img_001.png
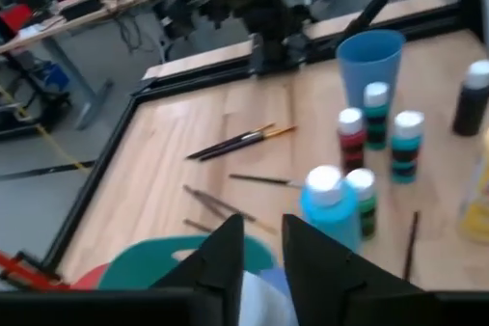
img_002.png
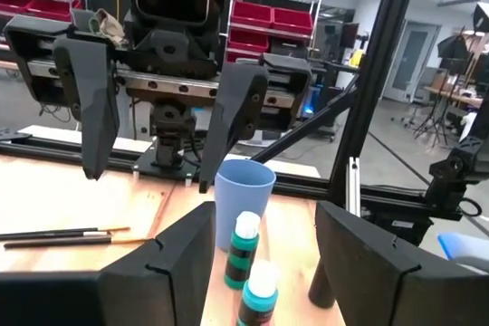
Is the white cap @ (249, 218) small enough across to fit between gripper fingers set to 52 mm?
yes

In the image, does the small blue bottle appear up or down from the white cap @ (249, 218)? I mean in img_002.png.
down

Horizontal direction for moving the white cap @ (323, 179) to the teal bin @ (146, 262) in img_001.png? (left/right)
left

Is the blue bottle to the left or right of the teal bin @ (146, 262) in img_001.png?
right

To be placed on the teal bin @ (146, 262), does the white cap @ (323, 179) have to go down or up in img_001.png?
down

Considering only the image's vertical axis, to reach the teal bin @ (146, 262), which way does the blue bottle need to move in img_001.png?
down

